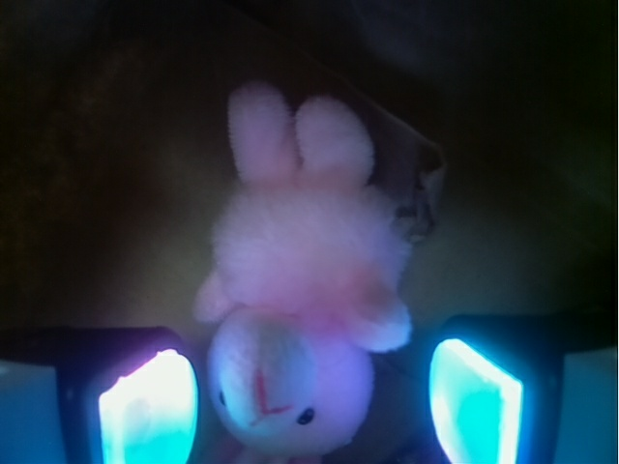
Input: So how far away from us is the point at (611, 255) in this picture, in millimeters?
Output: Approximately 80 mm.
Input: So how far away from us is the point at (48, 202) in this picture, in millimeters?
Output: Approximately 97 mm.
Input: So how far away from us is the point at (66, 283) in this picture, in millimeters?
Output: Approximately 100 mm.
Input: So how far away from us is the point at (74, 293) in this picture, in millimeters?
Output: Approximately 100 mm.
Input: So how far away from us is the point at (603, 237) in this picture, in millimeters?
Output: Approximately 80 mm.
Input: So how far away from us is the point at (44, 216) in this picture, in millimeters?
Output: Approximately 98 mm.
